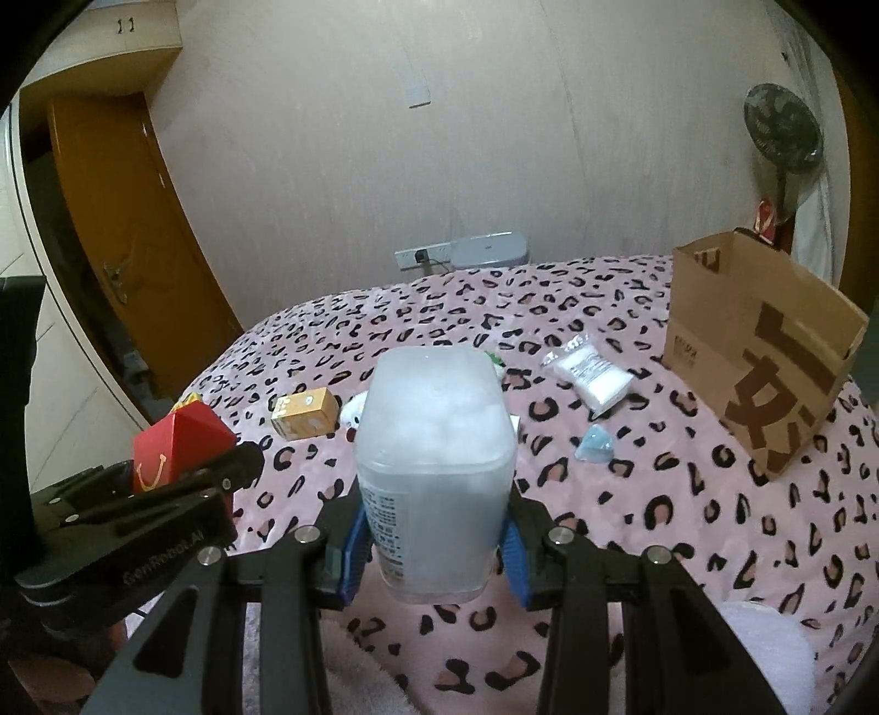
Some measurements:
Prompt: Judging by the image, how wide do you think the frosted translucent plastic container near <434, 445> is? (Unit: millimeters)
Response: 37 mm

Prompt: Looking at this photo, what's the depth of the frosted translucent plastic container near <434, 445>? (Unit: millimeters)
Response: 78 mm

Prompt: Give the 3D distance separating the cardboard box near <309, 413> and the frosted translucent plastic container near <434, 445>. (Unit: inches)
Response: 14.8 in

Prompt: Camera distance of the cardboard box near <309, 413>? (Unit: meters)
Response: 0.418 m

